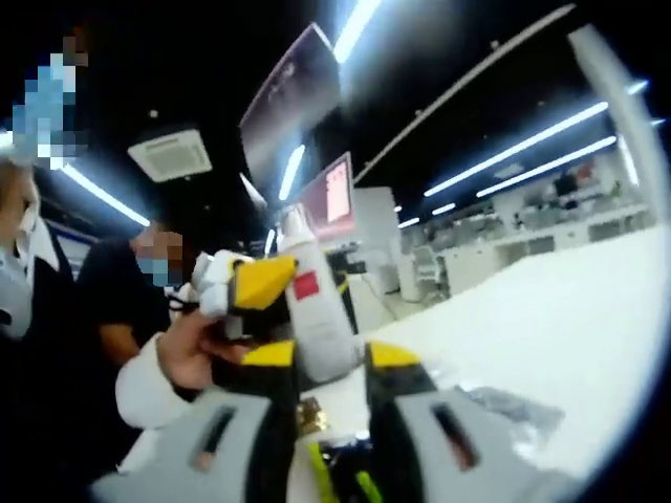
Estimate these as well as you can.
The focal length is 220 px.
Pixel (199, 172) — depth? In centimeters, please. Approximately 261.8 centimeters.
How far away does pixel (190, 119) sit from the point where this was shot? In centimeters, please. The depth is 170.6 centimeters.
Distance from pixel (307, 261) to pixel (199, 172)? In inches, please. About 131.2 inches apart.
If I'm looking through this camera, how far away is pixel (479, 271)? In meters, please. Somewhere near 2.175 meters.
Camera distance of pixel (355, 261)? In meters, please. Around 4.509 meters.
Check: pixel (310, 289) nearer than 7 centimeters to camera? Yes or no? No.
